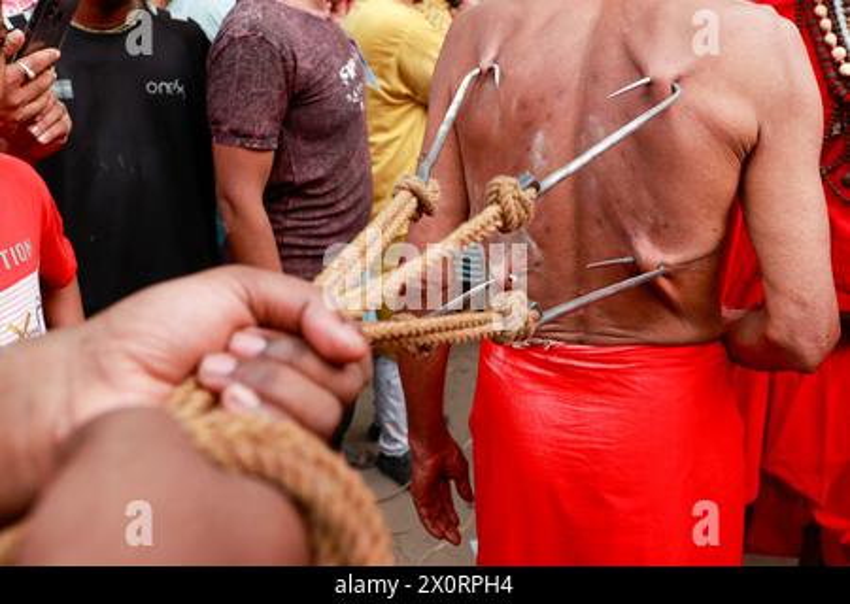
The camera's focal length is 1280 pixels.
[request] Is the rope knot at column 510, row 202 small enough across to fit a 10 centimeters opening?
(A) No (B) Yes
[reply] B
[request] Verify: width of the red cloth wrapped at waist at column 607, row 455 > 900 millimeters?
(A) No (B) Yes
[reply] A
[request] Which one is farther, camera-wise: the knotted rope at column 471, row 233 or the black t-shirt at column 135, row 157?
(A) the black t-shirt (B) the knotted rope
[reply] A
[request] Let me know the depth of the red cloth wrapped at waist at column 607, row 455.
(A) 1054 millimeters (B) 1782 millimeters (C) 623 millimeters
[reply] B
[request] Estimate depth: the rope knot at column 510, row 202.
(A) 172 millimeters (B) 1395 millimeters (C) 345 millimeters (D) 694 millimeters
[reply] B
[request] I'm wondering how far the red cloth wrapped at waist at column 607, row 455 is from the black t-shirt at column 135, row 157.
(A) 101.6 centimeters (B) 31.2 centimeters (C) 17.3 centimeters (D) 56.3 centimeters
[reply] A
